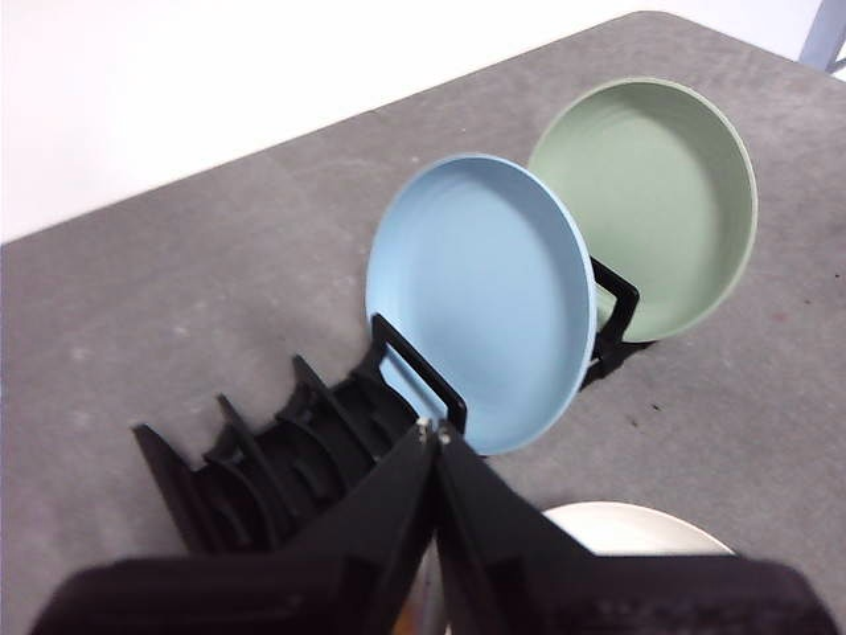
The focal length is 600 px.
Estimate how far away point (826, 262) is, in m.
0.574
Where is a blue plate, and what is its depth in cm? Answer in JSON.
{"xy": [480, 271], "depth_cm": 41.8}
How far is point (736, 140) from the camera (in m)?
0.402
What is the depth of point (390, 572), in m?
0.079
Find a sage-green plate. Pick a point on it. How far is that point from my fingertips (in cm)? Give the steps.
Where the fingertips would meet: at (433, 439), depth ≈ 13.3 cm
Sage-green plate: at (644, 162), depth ≈ 46.7 cm
Ahead = object depth - fingertip depth = 46.7 - 13.3 = 33.4 cm
Right of the fingertips ≈ 16.3 cm
Down from the fingertips ≈ -14.8 cm
Distance = √(ahead² + right² + down²) = √(33.4² + 16.3² + (-14.8)²) = 40.0 cm
